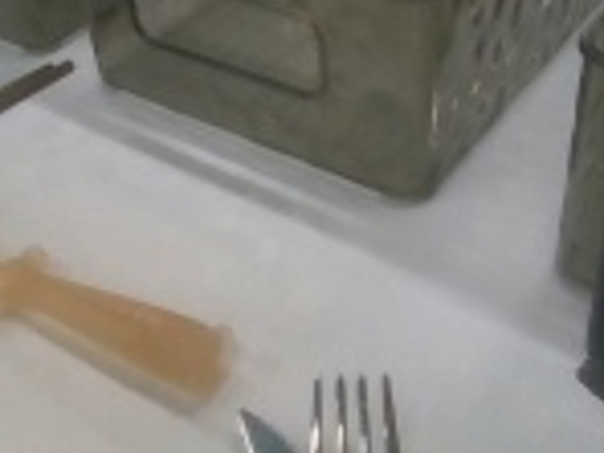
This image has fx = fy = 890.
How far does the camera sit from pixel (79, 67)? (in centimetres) 37 cm.
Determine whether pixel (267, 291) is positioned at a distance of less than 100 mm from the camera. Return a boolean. False
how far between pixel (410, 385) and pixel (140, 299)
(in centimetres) 8 cm.
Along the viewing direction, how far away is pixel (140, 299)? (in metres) 0.27 m.
